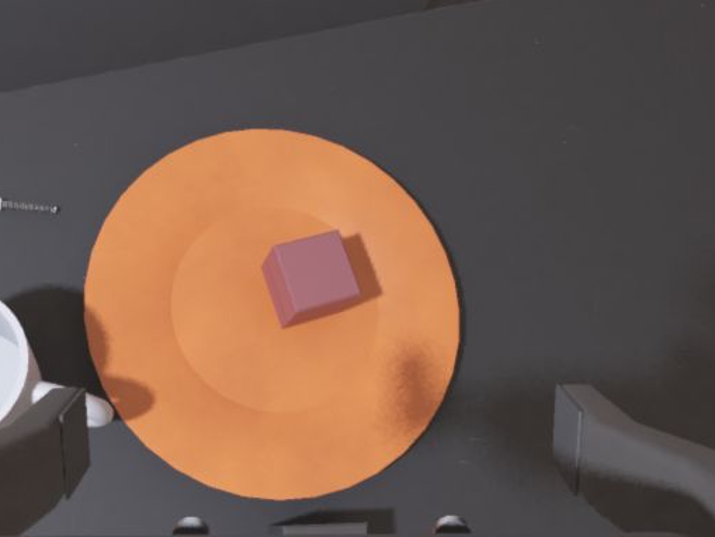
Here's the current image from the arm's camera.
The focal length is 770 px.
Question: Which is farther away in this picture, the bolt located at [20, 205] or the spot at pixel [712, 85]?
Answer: The spot at pixel [712, 85].

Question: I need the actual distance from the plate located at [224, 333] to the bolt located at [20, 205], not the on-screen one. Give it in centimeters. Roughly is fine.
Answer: About 13 cm.

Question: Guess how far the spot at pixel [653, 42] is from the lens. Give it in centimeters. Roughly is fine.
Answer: About 58 cm.

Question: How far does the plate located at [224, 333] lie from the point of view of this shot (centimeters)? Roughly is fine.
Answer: About 41 cm.

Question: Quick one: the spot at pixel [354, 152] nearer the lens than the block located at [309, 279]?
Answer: No.

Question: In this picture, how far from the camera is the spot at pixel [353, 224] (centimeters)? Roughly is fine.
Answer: About 45 cm.

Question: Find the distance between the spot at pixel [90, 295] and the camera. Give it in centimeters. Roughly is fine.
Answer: About 38 cm.

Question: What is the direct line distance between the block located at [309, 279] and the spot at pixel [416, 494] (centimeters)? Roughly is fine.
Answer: About 13 cm.

